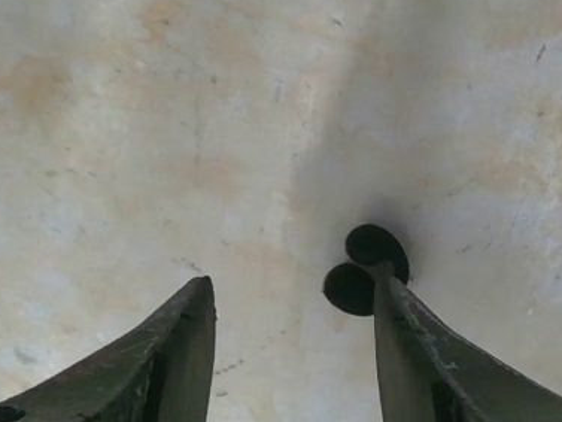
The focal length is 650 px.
pixel (21, 303) further than 50 cm from cam No
Give the depth of pixel (122, 272) relative to the camera. Measure in centimeters. 21.6
does pixel (103, 58) exceed 40 cm in distance from the camera No
